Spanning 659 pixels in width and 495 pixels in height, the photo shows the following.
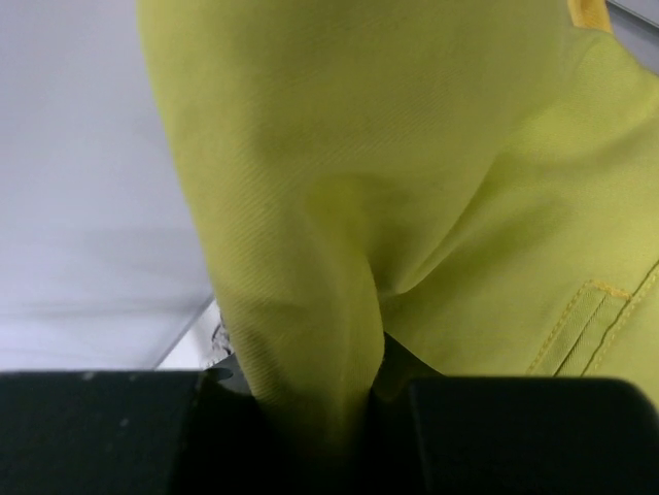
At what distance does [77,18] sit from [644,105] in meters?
0.331

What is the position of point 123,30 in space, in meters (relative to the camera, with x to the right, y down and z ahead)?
(-0.140, -0.145, 0.264)

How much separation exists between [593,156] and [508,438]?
220 millimetres

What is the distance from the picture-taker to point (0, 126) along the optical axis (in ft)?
0.876

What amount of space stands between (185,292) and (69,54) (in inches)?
12.63

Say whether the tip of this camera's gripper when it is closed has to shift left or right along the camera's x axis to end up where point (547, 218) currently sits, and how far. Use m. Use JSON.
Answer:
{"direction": "right", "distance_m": 0.109}

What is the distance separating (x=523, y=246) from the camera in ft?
0.656

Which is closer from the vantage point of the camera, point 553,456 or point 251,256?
point 553,456

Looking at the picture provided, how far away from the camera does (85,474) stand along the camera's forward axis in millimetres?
30

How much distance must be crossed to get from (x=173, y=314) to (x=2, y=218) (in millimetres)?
258

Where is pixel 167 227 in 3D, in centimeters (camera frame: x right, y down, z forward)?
(-17.5, -2.4, 42.0)

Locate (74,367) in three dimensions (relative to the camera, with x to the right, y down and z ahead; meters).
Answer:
(-0.337, 0.152, 0.516)

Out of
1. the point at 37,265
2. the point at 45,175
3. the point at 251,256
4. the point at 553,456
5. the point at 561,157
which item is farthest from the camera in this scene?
the point at 37,265

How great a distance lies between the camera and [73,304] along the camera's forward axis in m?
0.430

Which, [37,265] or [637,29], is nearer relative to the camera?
[637,29]

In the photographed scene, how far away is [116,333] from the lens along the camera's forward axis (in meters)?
0.510

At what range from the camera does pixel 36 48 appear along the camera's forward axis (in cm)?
24.6

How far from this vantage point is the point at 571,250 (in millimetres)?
207

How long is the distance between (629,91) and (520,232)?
3.82 inches

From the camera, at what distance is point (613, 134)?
0.206 metres

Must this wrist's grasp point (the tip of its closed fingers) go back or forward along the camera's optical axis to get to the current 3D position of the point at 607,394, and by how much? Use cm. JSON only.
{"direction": "back", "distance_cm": 11.5}

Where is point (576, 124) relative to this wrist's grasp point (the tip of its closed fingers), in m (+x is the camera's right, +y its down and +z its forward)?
(0.122, -0.080, 0.049)

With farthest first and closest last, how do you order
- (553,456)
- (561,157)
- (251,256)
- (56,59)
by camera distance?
(56,59) → (561,157) → (251,256) → (553,456)

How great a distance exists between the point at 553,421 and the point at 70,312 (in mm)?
512

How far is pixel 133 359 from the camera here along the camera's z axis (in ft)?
1.901

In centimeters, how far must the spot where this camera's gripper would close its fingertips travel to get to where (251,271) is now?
8.6

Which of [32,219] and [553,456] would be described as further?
[32,219]
